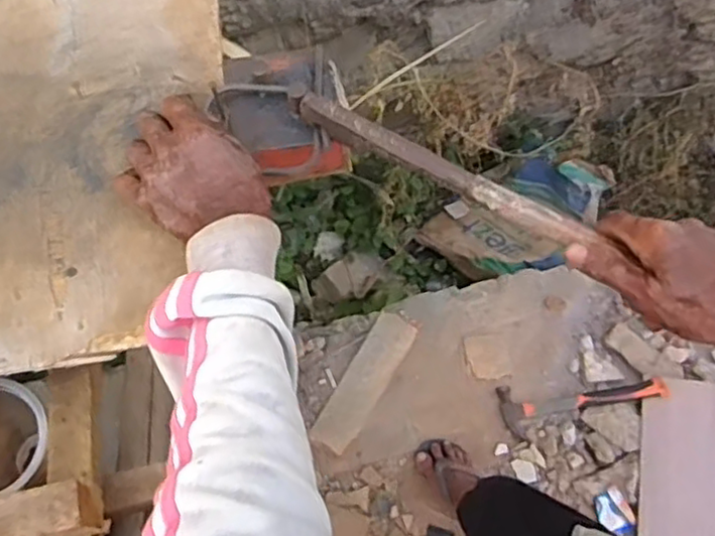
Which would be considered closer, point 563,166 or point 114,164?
point 114,164

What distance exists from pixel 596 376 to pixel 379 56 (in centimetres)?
87.2

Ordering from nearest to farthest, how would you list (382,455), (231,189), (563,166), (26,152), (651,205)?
(231,189), (26,152), (382,455), (563,166), (651,205)

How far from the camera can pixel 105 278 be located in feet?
1.718

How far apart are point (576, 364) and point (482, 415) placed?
236 mm

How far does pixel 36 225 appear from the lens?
538mm

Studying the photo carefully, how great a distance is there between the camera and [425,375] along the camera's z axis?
1520 millimetres

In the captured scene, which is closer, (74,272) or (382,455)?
(74,272)

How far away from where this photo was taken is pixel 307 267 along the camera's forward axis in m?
2.139

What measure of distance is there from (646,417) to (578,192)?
2.381ft

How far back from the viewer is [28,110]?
0.579m

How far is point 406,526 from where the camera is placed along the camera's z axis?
4.583ft

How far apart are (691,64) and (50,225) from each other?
81.12 inches

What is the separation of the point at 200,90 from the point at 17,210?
182 millimetres

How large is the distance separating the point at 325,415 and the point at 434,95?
79.4cm

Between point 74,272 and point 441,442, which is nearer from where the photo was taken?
point 74,272

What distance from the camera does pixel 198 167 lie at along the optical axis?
49.7cm

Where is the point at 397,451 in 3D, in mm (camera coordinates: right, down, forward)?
(83, 382, 1441)

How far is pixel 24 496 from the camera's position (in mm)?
468

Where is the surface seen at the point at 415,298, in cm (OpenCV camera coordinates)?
(13.6, 7.2, 163.0)

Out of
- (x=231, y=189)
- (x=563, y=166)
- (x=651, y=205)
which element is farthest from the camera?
(x=651, y=205)

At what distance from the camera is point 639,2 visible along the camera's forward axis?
6.048ft

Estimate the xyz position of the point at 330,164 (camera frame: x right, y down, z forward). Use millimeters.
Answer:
(-24, -91, 605)
